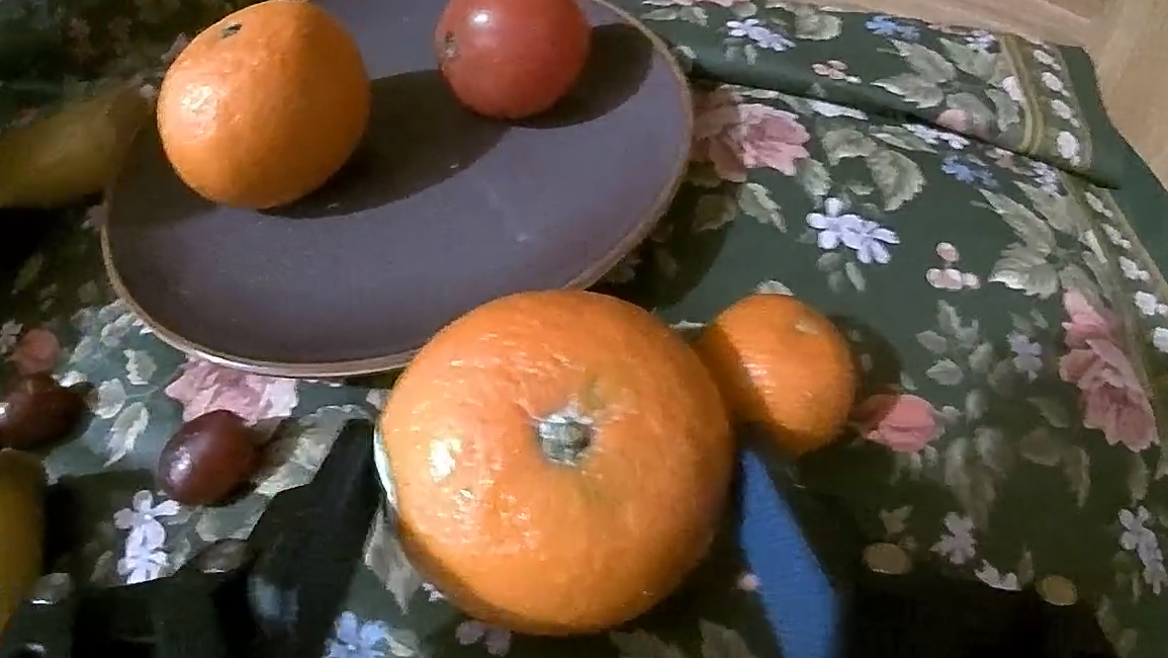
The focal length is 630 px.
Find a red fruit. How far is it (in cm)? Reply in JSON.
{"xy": [513, 42], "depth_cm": 17.3}
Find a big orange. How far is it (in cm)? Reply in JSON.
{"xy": [558, 460], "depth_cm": 8.8}
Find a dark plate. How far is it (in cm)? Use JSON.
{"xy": [407, 257], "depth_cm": 16.6}
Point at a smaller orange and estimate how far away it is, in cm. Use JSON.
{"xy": [781, 368], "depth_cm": 11.6}
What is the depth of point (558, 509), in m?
0.085
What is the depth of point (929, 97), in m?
0.207
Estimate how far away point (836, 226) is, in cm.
17.5
